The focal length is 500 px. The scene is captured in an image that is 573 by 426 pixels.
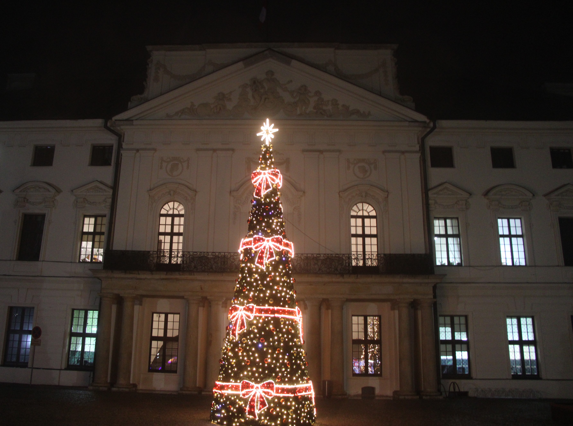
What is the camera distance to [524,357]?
18000 millimetres

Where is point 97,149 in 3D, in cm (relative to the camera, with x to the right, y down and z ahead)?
(-778, -264, 2055)

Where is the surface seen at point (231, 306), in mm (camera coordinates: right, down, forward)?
(-1186, 2019, 10695)

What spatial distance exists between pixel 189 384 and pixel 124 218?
6644 mm

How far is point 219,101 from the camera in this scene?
19.9 metres

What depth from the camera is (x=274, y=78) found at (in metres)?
20.1

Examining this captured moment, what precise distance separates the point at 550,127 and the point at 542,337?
27.1ft

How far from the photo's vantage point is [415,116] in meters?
19.4

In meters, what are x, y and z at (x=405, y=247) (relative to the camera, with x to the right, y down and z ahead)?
(4.38, 1.27, 18.39)

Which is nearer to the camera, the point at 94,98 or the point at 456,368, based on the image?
the point at 456,368

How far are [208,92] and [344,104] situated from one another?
18.0 ft

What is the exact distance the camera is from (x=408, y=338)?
17062mm

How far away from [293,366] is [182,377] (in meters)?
9.01

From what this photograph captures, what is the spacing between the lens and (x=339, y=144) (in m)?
19.6

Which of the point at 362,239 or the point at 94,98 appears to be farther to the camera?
the point at 94,98

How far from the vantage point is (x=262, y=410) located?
972 centimetres

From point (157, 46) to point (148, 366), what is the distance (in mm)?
12789

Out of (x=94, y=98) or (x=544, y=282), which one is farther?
(x=94, y=98)

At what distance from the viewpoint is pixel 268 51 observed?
20.0 metres

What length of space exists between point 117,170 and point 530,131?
16.6m

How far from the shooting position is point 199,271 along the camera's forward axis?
56.6 feet
